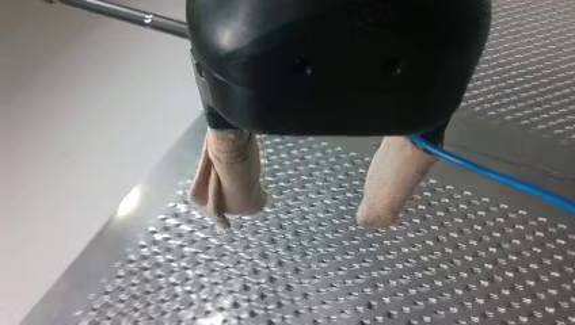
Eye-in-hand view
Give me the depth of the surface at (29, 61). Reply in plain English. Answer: The camera sees the surface at (29, 61) at a depth of 709 mm.
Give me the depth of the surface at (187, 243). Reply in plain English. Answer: The camera sees the surface at (187, 243) at a depth of 469 mm.
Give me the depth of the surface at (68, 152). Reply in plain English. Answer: The camera sees the surface at (68, 152) at a depth of 573 mm.
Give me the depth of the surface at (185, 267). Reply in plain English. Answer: The camera sees the surface at (185, 267) at a depth of 452 mm.
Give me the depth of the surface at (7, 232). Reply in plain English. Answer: The camera sees the surface at (7, 232) at a depth of 500 mm.
